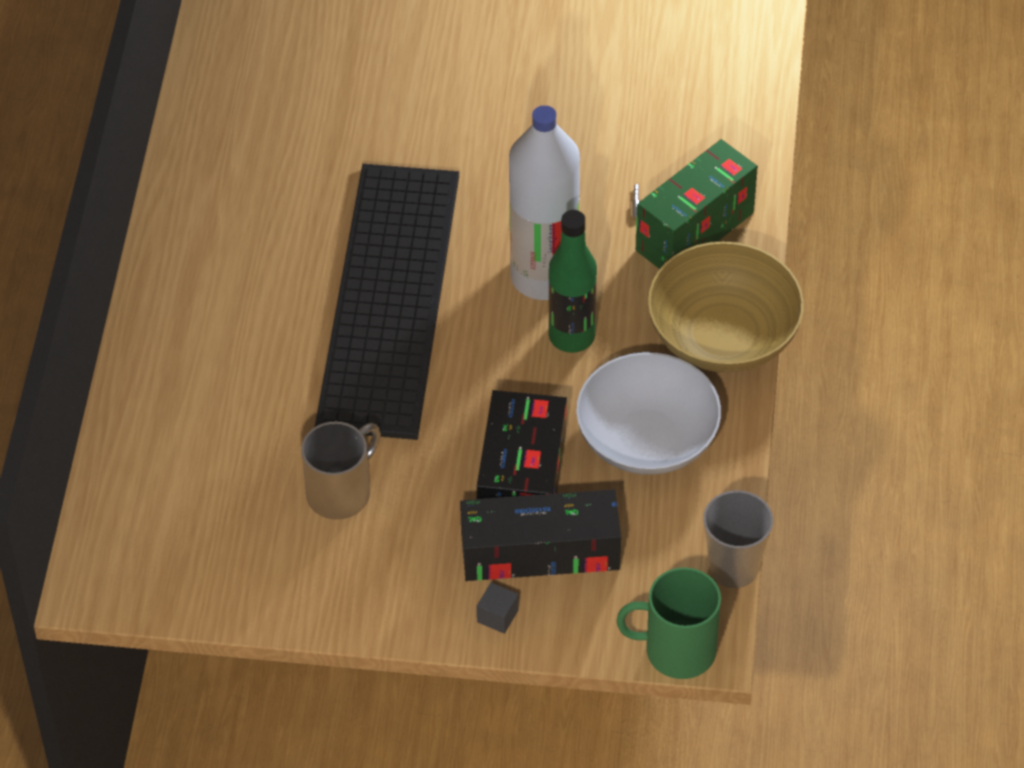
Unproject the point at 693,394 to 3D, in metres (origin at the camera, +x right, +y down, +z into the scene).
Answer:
(0.227, 0.013, 4.071)

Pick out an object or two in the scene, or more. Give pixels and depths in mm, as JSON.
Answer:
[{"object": "block", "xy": [497, 608], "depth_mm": 3866}, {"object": "bottle", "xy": [540, 199], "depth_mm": 4030}]

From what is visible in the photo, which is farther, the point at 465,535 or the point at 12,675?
the point at 12,675

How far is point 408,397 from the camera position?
407.9 centimetres

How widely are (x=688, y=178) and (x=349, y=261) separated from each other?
0.452 metres

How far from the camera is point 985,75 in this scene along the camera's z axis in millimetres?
5339

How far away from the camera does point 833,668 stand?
15.292 ft

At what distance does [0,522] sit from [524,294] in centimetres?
82.1

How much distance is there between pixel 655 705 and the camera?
4626 mm

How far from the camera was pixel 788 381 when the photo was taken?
496.8cm

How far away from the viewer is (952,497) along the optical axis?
4837mm

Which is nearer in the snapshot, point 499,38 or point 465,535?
point 465,535

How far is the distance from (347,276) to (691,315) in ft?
1.466

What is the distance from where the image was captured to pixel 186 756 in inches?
180.40

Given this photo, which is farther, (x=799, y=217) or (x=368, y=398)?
(x=799, y=217)

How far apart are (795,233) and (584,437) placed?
1.232 meters

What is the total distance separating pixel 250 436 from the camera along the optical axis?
4065mm

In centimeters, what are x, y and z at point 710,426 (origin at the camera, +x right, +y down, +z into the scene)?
(24.7, 5.3, 403.5)
